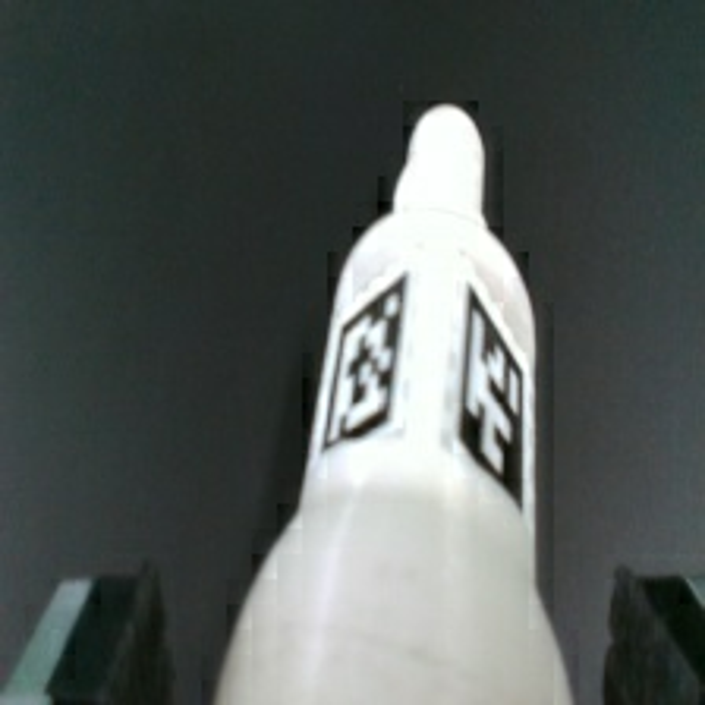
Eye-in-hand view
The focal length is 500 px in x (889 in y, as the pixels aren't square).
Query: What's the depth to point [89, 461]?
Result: 135 millimetres
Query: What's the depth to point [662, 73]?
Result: 164 millimetres
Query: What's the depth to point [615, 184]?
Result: 152 millimetres
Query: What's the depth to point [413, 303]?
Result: 96 millimetres
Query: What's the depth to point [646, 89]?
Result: 162 millimetres
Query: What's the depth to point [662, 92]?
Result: 162 millimetres
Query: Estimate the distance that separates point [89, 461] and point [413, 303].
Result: 95 millimetres
